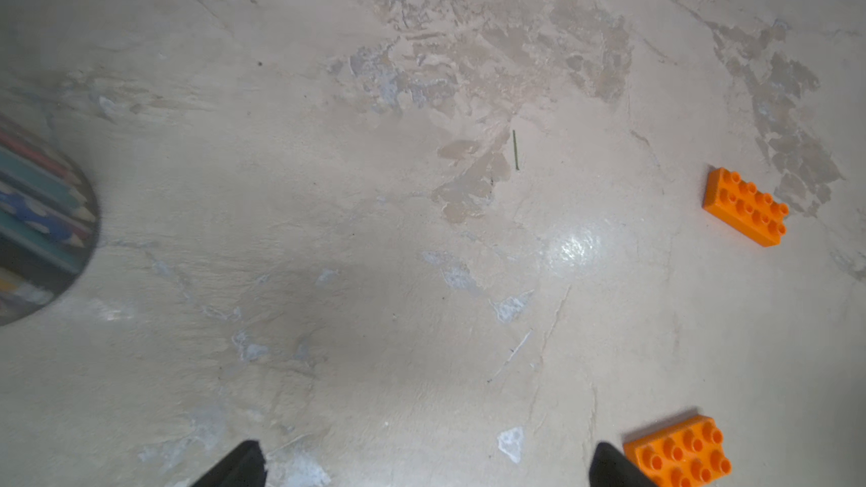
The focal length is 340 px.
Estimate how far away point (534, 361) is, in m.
0.199
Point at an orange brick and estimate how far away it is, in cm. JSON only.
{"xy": [747, 208], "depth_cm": 25.2}
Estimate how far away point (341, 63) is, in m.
0.205
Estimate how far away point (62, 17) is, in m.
0.172
